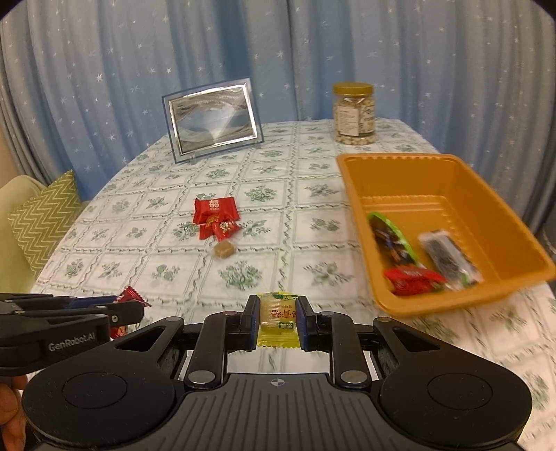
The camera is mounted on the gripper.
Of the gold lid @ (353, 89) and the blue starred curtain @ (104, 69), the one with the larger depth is the blue starred curtain.
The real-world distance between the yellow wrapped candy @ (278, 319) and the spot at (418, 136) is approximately 665 millimetres.
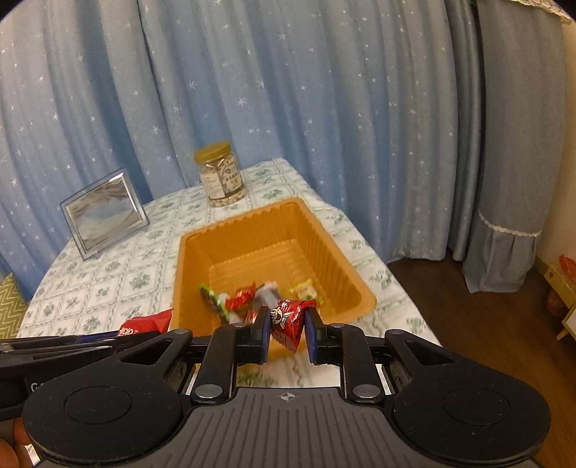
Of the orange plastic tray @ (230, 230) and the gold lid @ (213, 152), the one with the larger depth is the gold lid.
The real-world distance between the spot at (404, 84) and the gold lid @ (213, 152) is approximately 830 millimetres.
